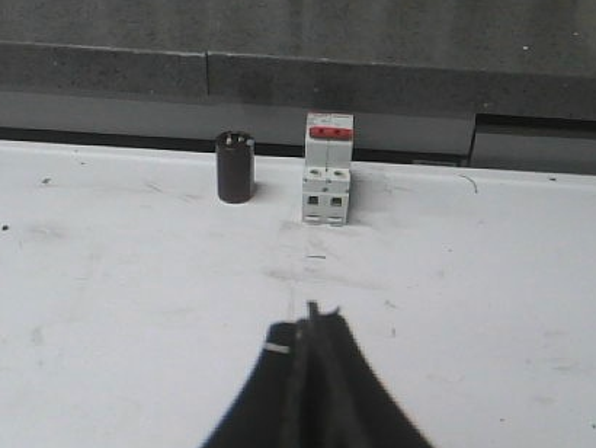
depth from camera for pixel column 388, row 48 58.8 centimetres
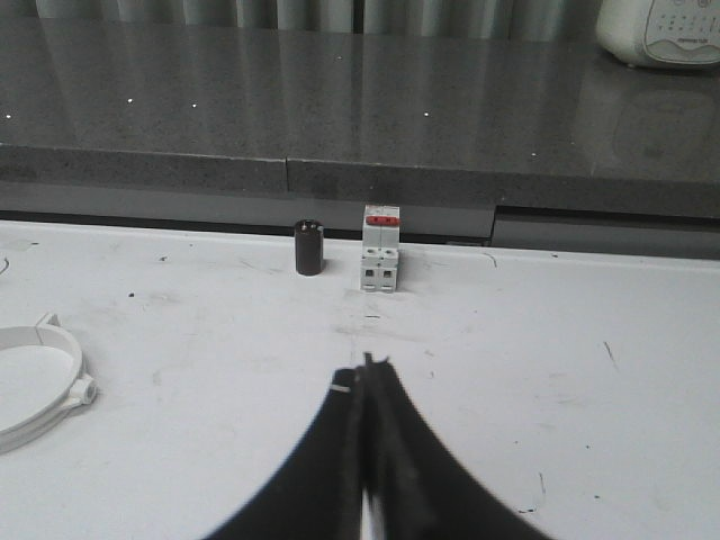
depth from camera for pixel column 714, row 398 44.4 centimetres
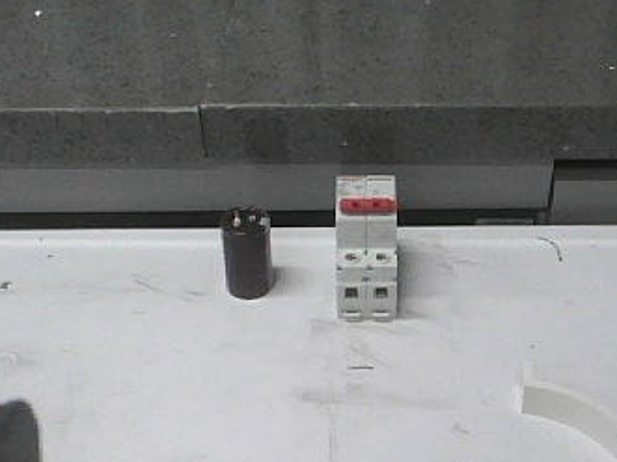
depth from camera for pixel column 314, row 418 48.7 centimetres
